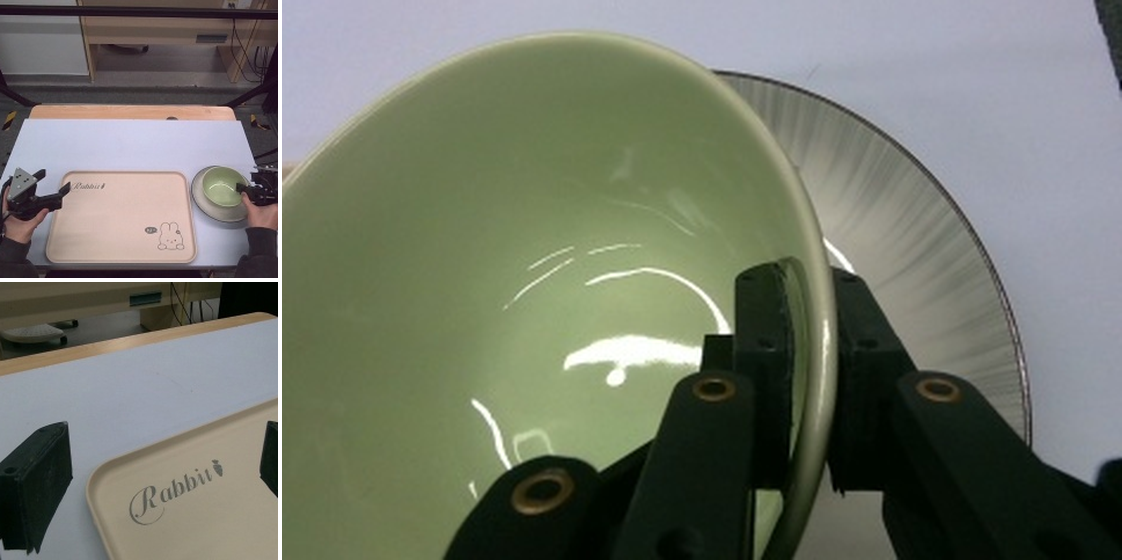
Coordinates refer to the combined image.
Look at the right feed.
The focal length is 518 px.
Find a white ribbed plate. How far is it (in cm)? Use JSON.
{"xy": [914, 255], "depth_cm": 12.9}
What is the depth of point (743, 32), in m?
0.19
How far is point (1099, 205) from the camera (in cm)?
14.3
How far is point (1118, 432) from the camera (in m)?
0.12
